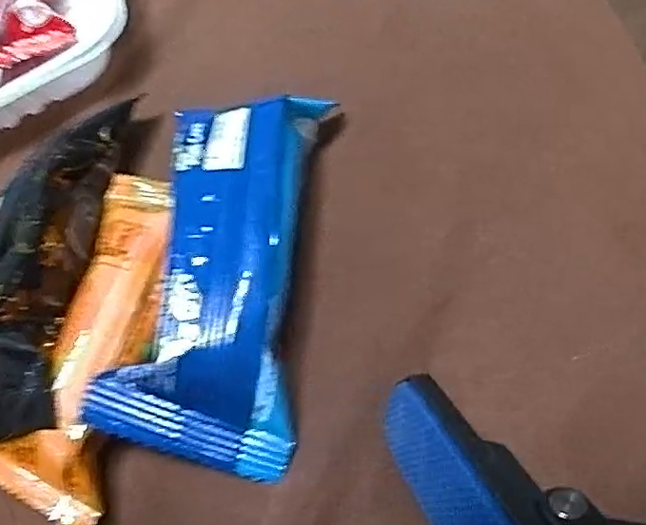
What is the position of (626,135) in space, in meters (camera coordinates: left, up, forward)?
(-0.101, 0.037, 0.168)

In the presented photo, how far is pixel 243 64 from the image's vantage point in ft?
0.746

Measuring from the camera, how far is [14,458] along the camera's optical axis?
0.486 ft

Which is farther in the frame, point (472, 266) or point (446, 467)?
point (472, 266)

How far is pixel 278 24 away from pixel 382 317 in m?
0.138

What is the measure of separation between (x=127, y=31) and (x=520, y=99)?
0.614 ft

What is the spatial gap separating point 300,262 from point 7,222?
95 mm

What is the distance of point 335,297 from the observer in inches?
6.70

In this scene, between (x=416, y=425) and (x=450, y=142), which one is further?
(x=450, y=142)

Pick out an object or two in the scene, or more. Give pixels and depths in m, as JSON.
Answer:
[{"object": "blue pack", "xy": [230, 280], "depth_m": 0.151}]

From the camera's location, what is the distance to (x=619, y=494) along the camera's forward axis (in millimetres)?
126

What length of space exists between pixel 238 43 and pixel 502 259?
0.144 meters

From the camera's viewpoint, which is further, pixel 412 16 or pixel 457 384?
pixel 412 16

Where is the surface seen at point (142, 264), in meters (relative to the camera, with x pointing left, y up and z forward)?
(0.053, -0.001, 0.167)

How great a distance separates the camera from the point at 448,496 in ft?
0.306

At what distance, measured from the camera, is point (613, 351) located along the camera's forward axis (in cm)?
14.3

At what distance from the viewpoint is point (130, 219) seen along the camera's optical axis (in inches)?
6.98

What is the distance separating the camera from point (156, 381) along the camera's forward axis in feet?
0.480
